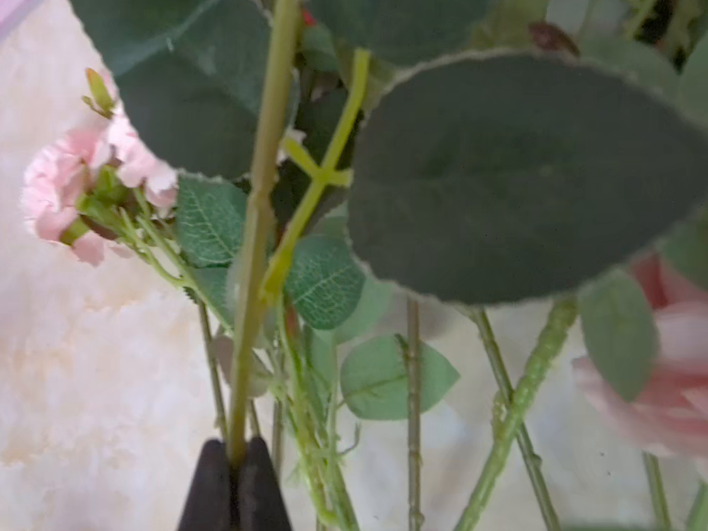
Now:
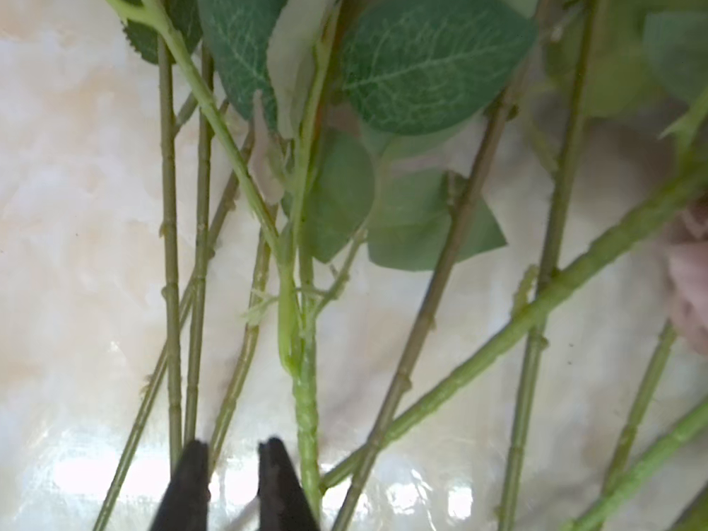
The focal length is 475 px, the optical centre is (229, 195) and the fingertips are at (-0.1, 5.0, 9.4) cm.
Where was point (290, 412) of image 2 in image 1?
out of view
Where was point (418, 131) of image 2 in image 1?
[332, 325]
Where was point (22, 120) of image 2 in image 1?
[149, 354]
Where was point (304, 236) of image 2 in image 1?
[313, 408]
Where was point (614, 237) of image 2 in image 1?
[534, 360]
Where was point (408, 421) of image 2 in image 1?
out of view
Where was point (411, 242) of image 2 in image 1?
[388, 395]
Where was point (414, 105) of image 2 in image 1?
[325, 309]
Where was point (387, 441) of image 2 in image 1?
out of view
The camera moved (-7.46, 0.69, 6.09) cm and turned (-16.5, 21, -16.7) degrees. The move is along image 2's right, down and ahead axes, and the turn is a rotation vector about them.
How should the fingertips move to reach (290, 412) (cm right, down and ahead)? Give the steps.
Same point in image 1: out of view, so can't triangulate
Depth by eye ≈ 17.4 cm
Right of the camera ≈ 2.2 cm
Down from the camera ≈ 7.4 cm
From the fingertips = (right, down, depth) - fingertips = (2.2, 7.4, 17.4) - (-0.1, 5.0, 9.4) = (2.3, 2.4, 8.0) cm
Would the fingertips close on that exact spot? no
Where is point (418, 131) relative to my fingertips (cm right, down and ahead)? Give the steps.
Same point in image 1: (332, 325)
Lens distortion: small
Corrected for the turn = (332, 325) rotated by (16.5, -21, 16.7) degrees = (136, 183)
Shift in x = 136 - 418 = -282 px
Pixels from centre = 136 - 229 = -93 px
Depth = (focal length · move right - pixels from centre · move ahead) / shift = (475 · (-7.46) - (-93) · 6.09) / (-282) = (-3543.5 - (-566.37)) / (-282) = -2977.13 / (-282) = 10.6 cm
Right of the camera = (x - centre x) · depth / focal length = (418 - 229) · 10.6 / 475 = 4.2 cm
Down from the camera = (y - centre y) · depth / focal length = (131 - 195) · 10.6 / 475 = -1.4 cm
From the fingertips = (right, down, depth) - fingertips = (4.2, -1.4, 10.6) - (-0.1, 5.0, 9.4) = (4.3, -6.4, 1.2) cm
Would the fingertips close on that exact spot? no
